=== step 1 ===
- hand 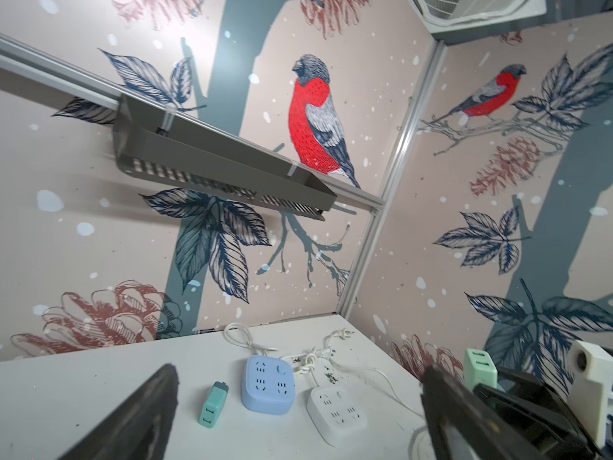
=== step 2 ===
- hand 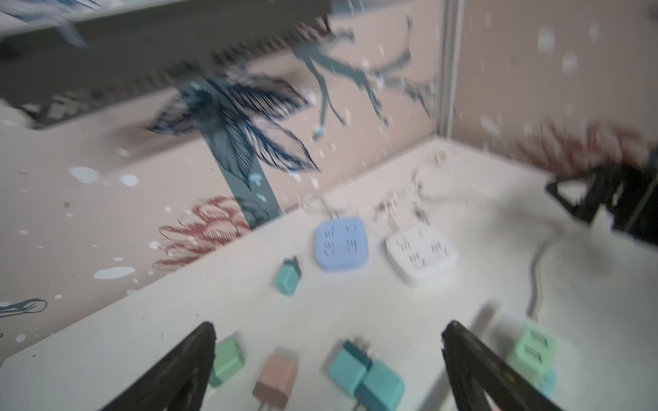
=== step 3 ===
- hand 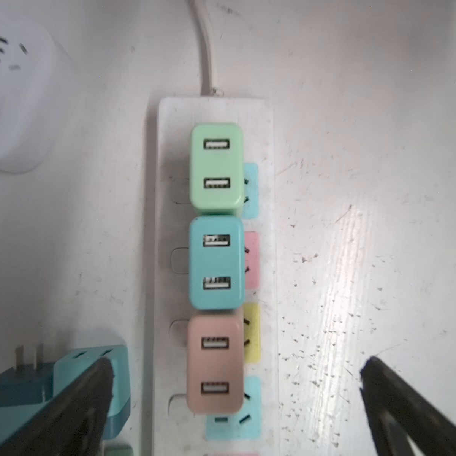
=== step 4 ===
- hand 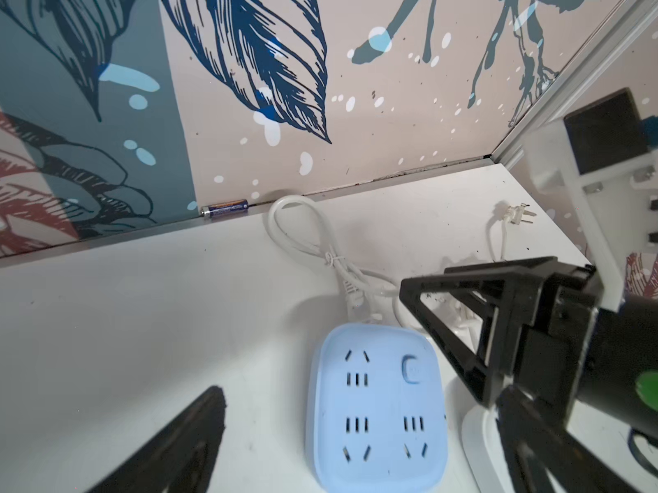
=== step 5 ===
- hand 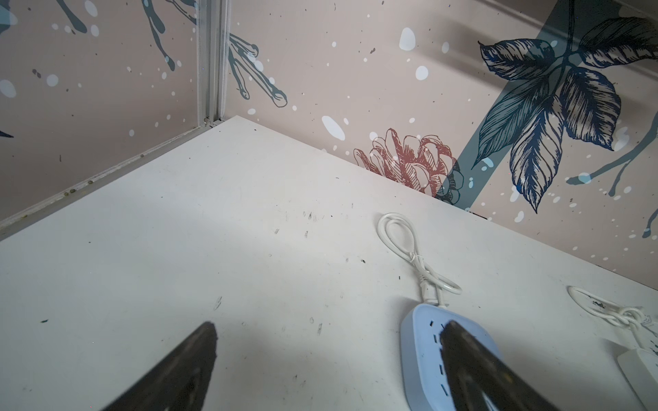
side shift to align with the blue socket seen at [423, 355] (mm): 88 right
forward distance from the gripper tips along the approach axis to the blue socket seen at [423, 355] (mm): 65
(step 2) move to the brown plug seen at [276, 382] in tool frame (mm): 63 left, 239 down, 106 forward
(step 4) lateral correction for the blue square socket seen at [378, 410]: right
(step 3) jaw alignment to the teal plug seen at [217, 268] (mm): 8 left, 17 up
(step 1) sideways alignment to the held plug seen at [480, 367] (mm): 212 right
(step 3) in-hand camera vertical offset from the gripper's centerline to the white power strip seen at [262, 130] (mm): 63 up
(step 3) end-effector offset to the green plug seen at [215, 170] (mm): 9 left, 54 up, 58 forward
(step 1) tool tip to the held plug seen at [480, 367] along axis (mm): 136
